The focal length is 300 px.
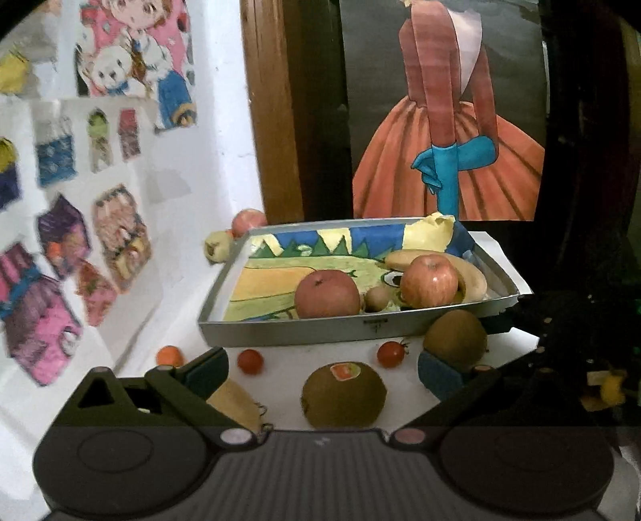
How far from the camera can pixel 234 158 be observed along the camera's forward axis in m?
0.53

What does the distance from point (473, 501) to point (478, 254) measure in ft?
1.32

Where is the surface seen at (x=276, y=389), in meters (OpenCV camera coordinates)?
(-0.043, 0.102, 0.259)

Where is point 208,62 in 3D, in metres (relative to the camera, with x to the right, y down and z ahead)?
(-0.213, -0.398, 0.409)

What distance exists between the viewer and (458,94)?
1.990 ft

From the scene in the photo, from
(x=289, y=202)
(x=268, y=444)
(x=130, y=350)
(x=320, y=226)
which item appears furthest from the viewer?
(x=289, y=202)

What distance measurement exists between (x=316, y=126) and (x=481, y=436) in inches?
29.92

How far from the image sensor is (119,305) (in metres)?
0.26

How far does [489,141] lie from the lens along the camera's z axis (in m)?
0.66

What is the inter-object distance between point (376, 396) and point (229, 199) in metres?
0.49

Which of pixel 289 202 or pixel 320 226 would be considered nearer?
pixel 320 226

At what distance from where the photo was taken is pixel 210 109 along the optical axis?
0.45 meters

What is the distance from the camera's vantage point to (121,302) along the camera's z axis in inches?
10.26

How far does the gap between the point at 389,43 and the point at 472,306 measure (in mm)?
674

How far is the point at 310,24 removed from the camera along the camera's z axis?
0.53 metres

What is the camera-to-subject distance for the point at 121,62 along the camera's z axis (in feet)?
0.70

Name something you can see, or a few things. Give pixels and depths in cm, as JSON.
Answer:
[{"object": "stickered kiwi", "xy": [343, 395], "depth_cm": 19.8}]

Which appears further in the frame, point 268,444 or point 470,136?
point 470,136
